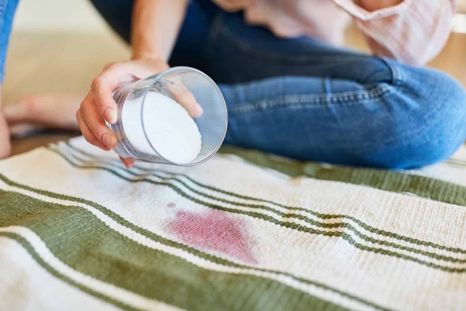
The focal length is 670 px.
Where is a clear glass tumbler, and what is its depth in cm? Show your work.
Position in the image: (174, 91)
Endpoints: (108, 125), (224, 103)
Size in the image = √((224 − 108)² + (125 − 103)²) = 118 px
Physical size ≈ 9.6 cm
Depth = focal length × physical size / size in the image = 670 × 9.6 / 118 = 54.5 cm
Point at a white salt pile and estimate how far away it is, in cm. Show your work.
Position in the image: (161, 128)
Endpoints: (123, 105), (199, 151)
Size in the image = √((199 − 123)² + (151 − 105)²) = 89 px
Physical size ≈ 7.1 cm
Depth = focal length × physical size / size in the image = 670 × 7.1 / 89 = 53.4 cm
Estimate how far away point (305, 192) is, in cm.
60.2
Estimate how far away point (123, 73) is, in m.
0.563
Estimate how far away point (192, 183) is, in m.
0.610
